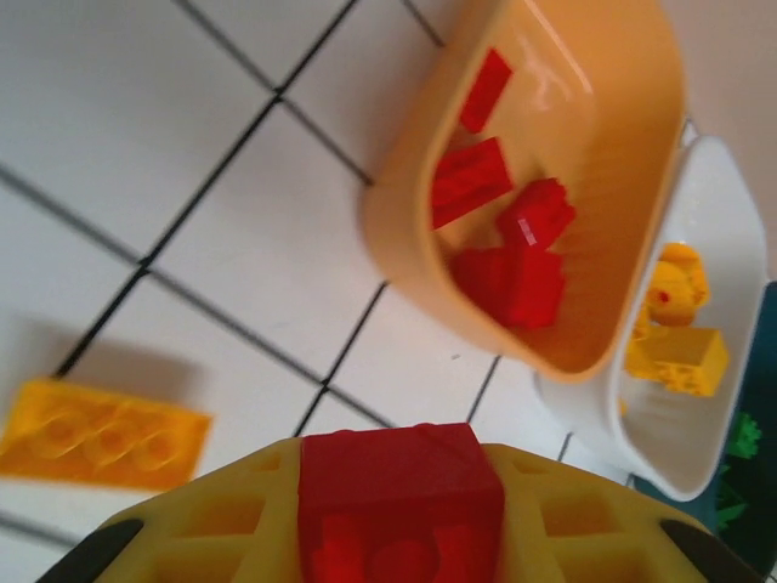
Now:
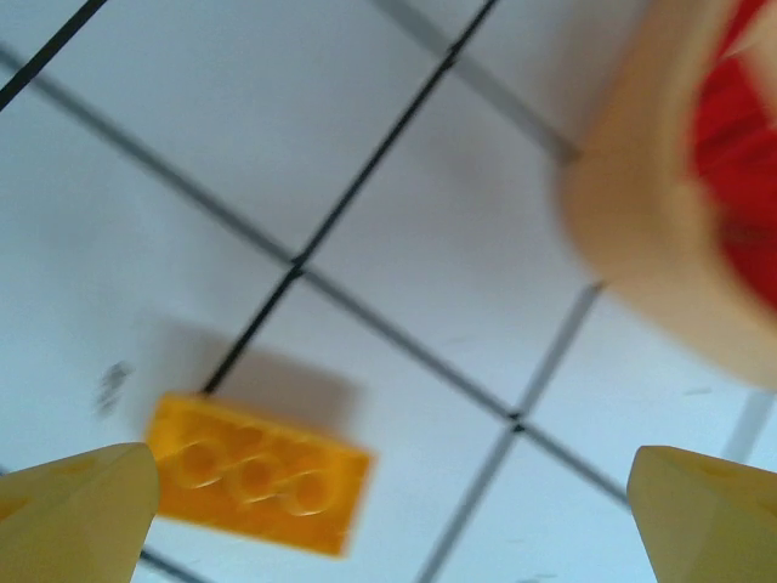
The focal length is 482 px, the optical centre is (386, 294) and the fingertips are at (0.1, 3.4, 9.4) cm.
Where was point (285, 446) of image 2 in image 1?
[136, 415]
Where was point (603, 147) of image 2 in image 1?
[389, 184]
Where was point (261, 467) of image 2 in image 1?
[116, 433]
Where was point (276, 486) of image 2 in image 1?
[129, 447]
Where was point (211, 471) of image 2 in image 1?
[72, 440]
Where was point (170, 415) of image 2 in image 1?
[32, 397]
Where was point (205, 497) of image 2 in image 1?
[67, 461]
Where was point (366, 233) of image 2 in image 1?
[205, 239]
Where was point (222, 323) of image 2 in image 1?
[74, 317]
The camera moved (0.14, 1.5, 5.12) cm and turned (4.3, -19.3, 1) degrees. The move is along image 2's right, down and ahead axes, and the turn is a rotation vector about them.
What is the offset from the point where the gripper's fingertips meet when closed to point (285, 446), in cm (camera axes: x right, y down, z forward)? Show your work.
In image 1: (136, 415)
Lens distortion: small
Corrected for the turn = (136, 415) rotated by (-4.3, 19.3, -1) degrees = (317, 442)
Shift in x = 317 − 285 = 32 px
Pixels from centre = 317 − 386 = -69 px
Depth = (focal length × move right − pixels from centre × move ahead) / shift = (482 × 0.14 − (-69) × 5.12) / 32 = (67.48 − (-353.28)) / 32 = 420.76 / 32 = 13.1 cm
Right of the camera = (x − centre x) × depth / focal length = (285 − 386) × 13.1 / 482 = -2.7 cm
Down from the camera = (y − centre y) × depth / focal length = (446 − 294) × 13.1 / 482 = 4.1 cm
Offset = (right, down, depth) − fingertips = (-2.7, 4.1, 13.1) − (0.1, 3.4, 9.4) = (-2.8, 0.7, 3.7) cm
Between the fingers? no
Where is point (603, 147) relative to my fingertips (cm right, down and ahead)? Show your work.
In image 1: (389, 184)
Lens distortion: small
Corrected for the turn = (389, 184) rotated by (-4.3, 19.3, -1) degrees = (555, 215)
Shift in y = 215 − 147 = 68 px
Pixels from centre = 215 − 294 = -79 px
Depth = (focal length × move down − pixels from centre × move ahead) / shift = (482 × 1.5 − (-79) × 5.12) / 68 = (723 − (-404.48)) / 68 = 1127.48 / 68 = 16.6 cm
Right of the camera = (x − centre x) × depth / focal length = (603 − 386) × 16.6 / 482 = 7.5 cm
Down from the camera = (y − centre y) × depth / focal length = (147 − 294) × 16.6 / 482 = -5.1 cm
Offset = (right, down, depth) − fingertips = (7.5, -5.1, 16.6) − (0.1, 3.4, 9.4) = (7.4, -8.5, 7.2) cm
Between the fingers? no
